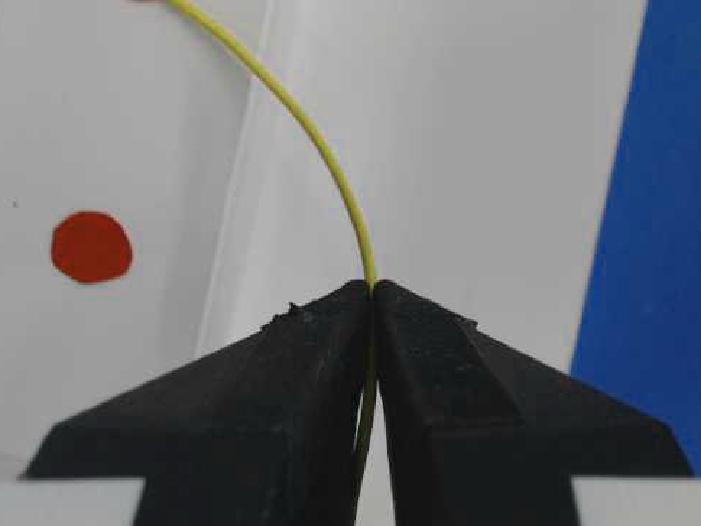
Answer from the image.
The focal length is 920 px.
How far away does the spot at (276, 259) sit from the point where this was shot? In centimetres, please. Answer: 21.6
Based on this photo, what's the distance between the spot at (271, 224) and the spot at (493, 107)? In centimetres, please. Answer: 5.9
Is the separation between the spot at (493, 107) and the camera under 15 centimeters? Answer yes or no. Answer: No
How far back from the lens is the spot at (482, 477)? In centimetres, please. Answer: 7.0
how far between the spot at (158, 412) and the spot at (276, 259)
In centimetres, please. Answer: 13.6
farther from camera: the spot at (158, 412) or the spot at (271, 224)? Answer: spot at (271, 224)
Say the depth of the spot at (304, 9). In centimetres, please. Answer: 20.9
